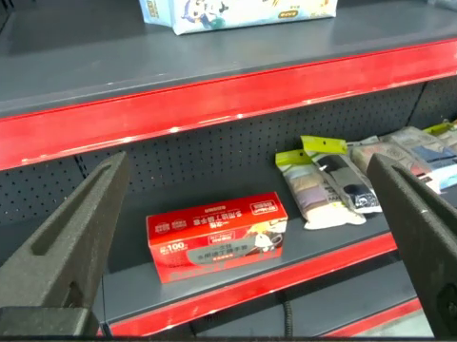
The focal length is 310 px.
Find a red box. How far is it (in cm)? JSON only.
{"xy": [211, 237], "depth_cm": 50.4}
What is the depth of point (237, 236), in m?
0.517
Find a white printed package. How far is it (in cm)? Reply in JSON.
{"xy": [192, 15], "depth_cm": 33.9}
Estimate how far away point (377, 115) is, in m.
0.807
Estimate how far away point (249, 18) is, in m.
0.357
